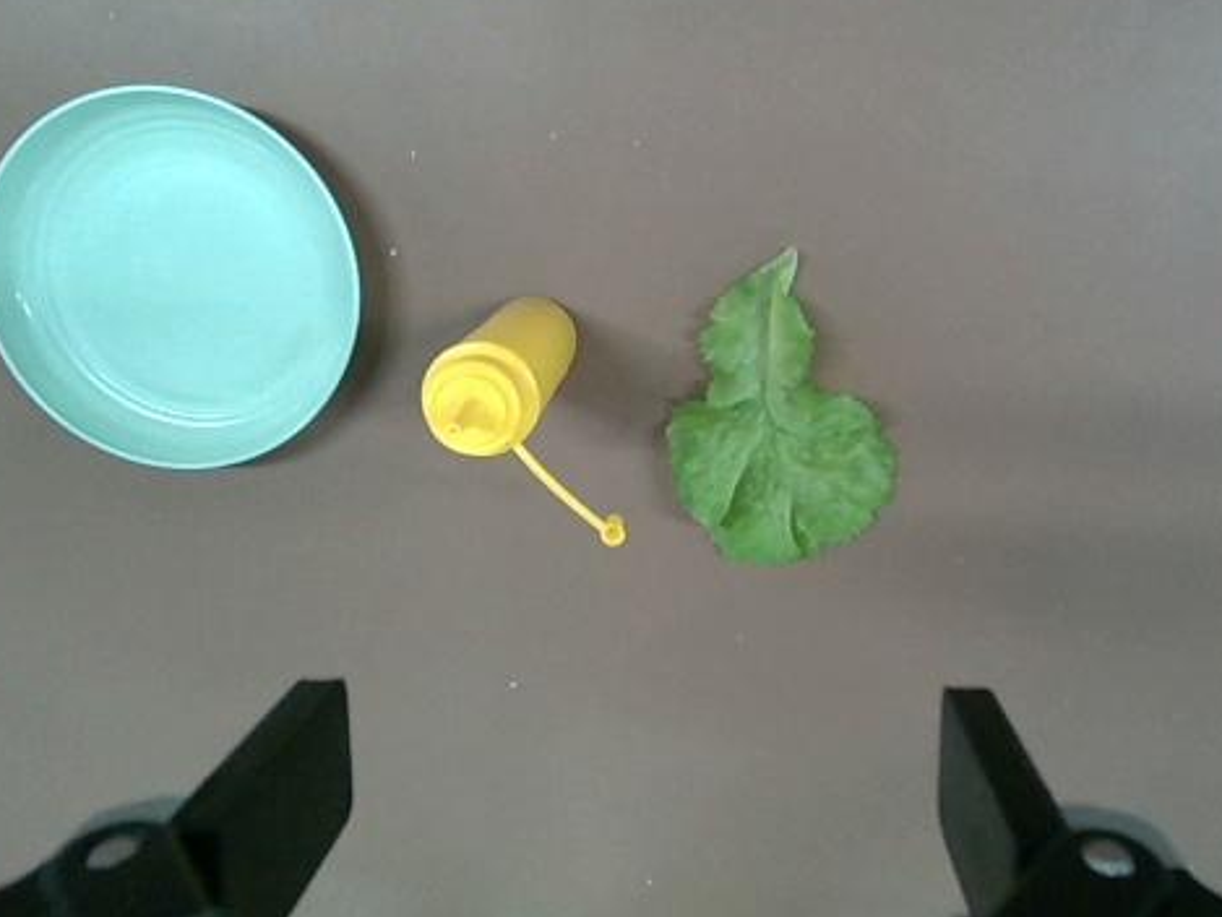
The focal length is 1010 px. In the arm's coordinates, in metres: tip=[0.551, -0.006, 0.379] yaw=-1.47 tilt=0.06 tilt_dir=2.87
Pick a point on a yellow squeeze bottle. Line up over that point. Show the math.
Yellow squeeze bottle: pixel (485, 392)
Going straight down, the gripper lands at: (708, 335)
Offset right in the picture ≈ -0.083 m
Offset up in the picture ≈ 0.002 m
Picture right, in the arm's axes = (cos(yaw), sin(yaw)) = (cos(-1.47), sin(-1.47)) = (0.101, -0.995)
Picture up, in the arm's axes = (-sin(yaw), cos(yaw)) = (0.995, 0.101)
Move = offset right · picture right + offset up · picture up = -0.083 · (0.101, -0.995) + 0.002 · (0.995, 0.101) = (-0.006, 0.083) m
Goal = tip + move = (0.551, -0.006) + (-0.006, 0.083) = (0.545, 0.077) m
Length of the move = √((-0.006)² + 0.083²) = 0.083 m
Lined up to begin with (within 0.02 m)? 0.083 ≥ 0.02, so no
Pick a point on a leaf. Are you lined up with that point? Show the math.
Leaf: pixel (780, 462)
Going straight down, the gripper lands at: (708, 335)
Offset right in the picture ≈ 0.037 m
Offset up in the picture ≈ -0.068 m
Picture right, in the arm's axes = (cos(yaw), sin(yaw)) = (cos(-1.47), sin(-1.47)) = (0.101, -0.995)
Picture up, in the arm's axes = (-sin(yaw), cos(yaw)) = (0.995, 0.101)
Move = offset right · picture right + offset up · picture up = 0.037 · (0.101, -0.995) + (-0.068) · (0.995, 0.101) = (-0.064, -0.044) m
Goal = tip + move = (0.551, -0.006) + (-0.064, -0.044) = (0.487, -0.050) m
Length of the move = √((-0.064)² + (-0.044)²) = 0.078 m
Lined up (within 0.02 m)? 0.078 ≥ 0.02, so no
